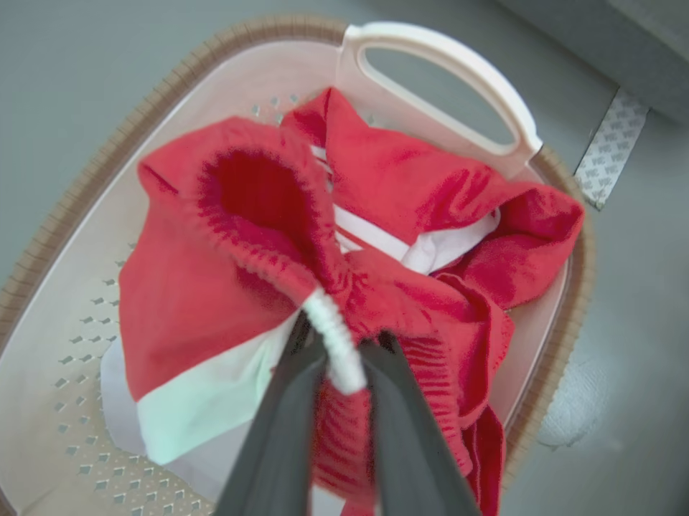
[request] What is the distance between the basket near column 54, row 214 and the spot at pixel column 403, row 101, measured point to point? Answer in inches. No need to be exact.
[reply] Approx. 7 inches.
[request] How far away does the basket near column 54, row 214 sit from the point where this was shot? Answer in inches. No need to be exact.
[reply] Approx. 6 inches.
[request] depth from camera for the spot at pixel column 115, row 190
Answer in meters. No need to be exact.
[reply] Approx. 0.17 meters.
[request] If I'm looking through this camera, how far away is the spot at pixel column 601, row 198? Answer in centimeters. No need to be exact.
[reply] Approx. 35 centimeters.
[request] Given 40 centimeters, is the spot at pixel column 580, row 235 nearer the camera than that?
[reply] Yes.
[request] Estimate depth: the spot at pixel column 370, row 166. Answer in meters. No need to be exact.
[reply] Approx. 0.19 meters.
